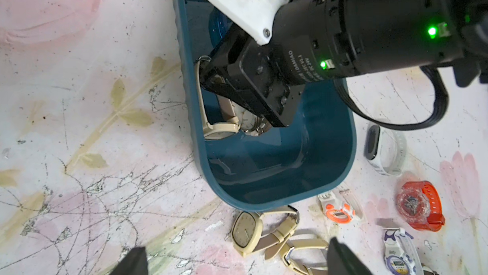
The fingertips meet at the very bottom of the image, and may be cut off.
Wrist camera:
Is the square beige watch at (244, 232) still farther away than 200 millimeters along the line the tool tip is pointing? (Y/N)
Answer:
N
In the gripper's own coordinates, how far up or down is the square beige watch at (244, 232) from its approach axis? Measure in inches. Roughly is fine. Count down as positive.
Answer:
5
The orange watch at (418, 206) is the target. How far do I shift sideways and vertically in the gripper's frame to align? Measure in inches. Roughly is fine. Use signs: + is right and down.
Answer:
(9, 7)
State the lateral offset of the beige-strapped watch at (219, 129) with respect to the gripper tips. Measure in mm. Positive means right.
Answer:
-18
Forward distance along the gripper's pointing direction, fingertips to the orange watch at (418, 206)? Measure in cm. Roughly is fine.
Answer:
19
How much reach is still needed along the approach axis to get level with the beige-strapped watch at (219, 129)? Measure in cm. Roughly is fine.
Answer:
15
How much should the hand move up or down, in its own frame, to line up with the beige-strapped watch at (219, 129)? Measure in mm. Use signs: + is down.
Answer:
39
